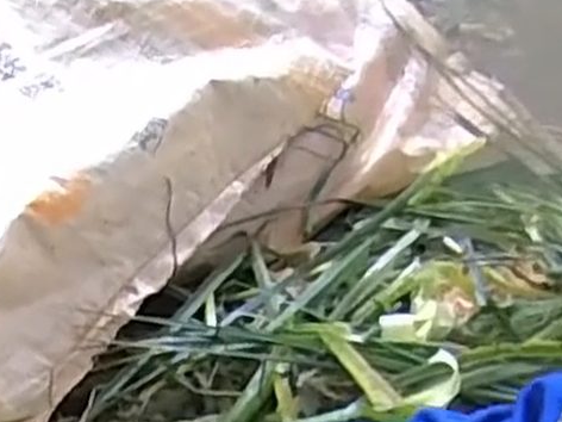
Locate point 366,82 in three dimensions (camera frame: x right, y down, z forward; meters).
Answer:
(0.099, -0.155, 1.113)

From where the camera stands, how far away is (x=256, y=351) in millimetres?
796

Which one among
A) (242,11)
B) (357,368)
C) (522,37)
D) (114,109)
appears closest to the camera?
(357,368)

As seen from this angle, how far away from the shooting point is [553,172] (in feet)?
3.820

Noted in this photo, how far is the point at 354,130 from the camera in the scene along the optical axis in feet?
3.569

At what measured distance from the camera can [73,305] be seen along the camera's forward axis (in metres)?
0.786

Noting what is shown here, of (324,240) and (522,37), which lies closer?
(324,240)

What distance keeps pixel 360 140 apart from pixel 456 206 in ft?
0.427

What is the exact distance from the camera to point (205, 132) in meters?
1.015

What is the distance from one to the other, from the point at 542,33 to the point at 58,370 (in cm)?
94.5

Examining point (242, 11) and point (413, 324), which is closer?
point (413, 324)

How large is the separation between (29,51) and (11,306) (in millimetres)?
308

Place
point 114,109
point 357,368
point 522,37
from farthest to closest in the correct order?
point 522,37 > point 114,109 > point 357,368

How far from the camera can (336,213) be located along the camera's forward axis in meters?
1.013

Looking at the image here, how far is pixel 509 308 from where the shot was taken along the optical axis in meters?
0.905

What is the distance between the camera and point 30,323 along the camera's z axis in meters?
0.750

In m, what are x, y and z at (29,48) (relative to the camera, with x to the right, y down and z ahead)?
(-0.266, -0.173, 0.915)

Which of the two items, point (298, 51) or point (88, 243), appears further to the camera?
point (298, 51)

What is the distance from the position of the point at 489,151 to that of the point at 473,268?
0.235m

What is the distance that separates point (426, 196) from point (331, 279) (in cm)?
18.4

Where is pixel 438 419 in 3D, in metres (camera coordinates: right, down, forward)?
(0.083, 0.113, 0.522)

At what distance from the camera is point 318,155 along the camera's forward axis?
3.455 ft

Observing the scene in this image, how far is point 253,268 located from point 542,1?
0.778 metres
